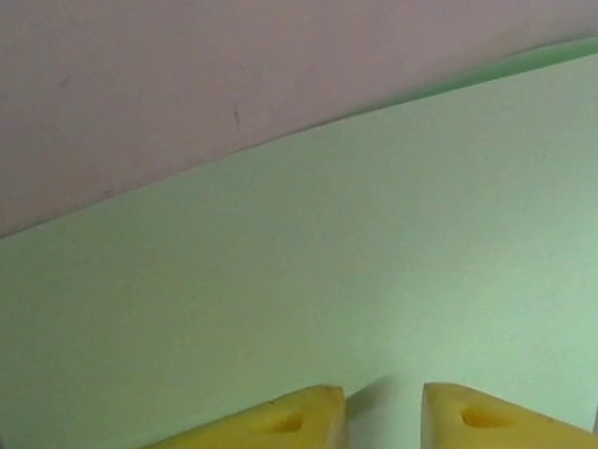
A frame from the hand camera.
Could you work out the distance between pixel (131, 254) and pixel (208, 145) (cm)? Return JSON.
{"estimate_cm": 1.3}
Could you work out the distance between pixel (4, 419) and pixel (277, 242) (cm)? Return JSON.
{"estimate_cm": 3.1}
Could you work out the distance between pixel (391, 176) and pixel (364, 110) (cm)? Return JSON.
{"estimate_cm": 1.0}
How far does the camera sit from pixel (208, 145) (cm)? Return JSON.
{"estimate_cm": 6.8}
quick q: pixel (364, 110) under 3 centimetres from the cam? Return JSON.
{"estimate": false}
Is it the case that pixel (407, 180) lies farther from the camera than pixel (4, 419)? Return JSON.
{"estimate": true}
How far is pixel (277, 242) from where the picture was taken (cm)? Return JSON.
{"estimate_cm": 7.8}
